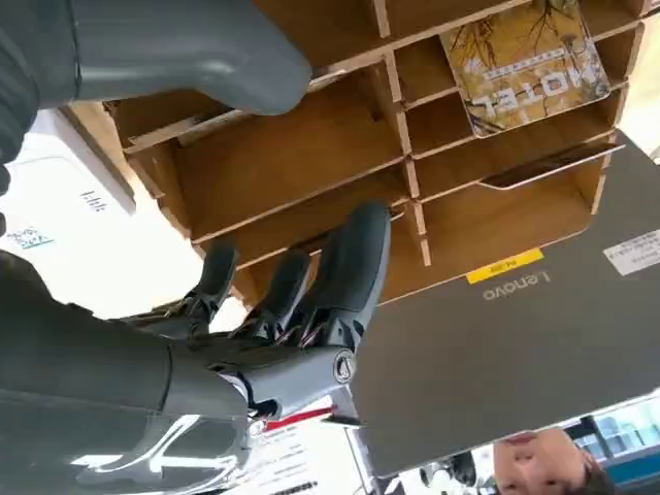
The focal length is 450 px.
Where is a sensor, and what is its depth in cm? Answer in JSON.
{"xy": [94, 212], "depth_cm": 28.3}
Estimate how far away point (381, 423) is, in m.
0.396
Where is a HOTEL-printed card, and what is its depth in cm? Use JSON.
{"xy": [526, 62], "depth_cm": 17.6}
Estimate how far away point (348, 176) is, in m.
0.199
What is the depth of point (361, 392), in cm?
41.6
